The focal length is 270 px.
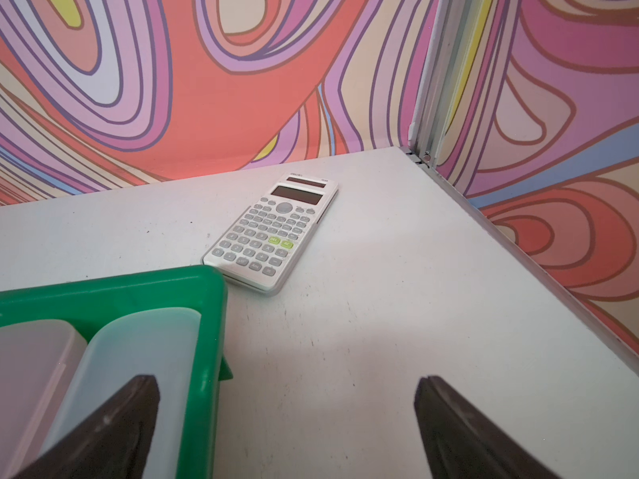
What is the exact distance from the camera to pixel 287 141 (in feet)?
1.41

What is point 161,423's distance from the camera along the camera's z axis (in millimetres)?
121

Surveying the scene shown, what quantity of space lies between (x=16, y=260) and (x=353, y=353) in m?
0.35

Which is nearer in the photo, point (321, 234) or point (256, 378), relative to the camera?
point (256, 378)

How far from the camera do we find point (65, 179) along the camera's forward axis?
37.5cm

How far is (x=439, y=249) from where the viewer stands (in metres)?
0.28

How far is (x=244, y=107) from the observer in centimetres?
38.4

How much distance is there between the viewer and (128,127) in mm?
360

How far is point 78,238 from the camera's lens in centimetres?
27.9

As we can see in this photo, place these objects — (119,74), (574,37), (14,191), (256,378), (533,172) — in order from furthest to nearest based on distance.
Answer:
(14,191), (119,74), (533,172), (574,37), (256,378)

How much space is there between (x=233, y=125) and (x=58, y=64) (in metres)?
0.22

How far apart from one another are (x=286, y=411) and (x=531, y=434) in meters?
0.14

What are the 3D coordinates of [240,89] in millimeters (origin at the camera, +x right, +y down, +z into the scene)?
(-112, -197, 370)

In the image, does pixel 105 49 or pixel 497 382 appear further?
pixel 105 49

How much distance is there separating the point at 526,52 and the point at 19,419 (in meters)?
0.46

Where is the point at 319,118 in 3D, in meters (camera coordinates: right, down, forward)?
(-0.002, -0.176, 0.421)

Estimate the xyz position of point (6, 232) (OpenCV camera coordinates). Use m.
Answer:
(-0.371, -0.007, 0.285)

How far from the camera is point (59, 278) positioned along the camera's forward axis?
238 mm

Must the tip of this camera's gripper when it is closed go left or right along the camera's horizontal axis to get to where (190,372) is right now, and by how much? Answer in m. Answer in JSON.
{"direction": "left", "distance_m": 0.062}

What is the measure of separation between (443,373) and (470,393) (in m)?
0.02

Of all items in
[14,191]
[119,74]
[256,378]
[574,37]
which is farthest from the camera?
[14,191]

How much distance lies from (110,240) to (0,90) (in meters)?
0.24

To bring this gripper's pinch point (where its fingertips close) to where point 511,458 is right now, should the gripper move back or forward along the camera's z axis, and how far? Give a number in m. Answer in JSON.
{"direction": "back", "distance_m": 0.032}

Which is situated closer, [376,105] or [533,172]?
[533,172]

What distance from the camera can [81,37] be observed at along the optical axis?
0.966ft

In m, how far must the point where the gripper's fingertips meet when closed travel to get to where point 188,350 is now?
0.09

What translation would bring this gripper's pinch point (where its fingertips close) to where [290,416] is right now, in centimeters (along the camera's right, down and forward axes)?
(-1.0, 5.2, 7.1)
